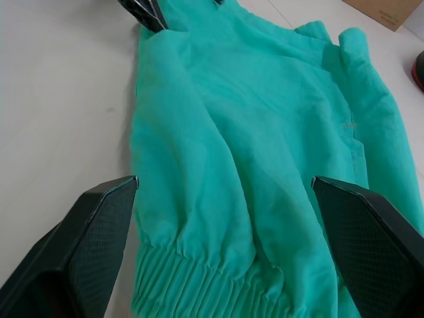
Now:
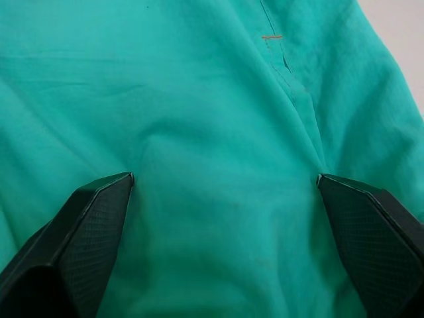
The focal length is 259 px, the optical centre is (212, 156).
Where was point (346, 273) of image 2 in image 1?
on the gripper
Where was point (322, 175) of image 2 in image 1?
on the gripper
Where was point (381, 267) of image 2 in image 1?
on the gripper
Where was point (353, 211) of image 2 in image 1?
on the gripper
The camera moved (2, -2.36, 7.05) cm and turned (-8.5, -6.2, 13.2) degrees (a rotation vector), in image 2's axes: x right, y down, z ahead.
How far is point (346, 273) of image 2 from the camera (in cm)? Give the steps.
Match in image 1: it moves with the camera, so can't triangulate
Depth ≈ 8.3 cm
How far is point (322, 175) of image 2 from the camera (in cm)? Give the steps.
Match in image 1: it moves with the camera, so can't triangulate
Depth ≈ 9.0 cm
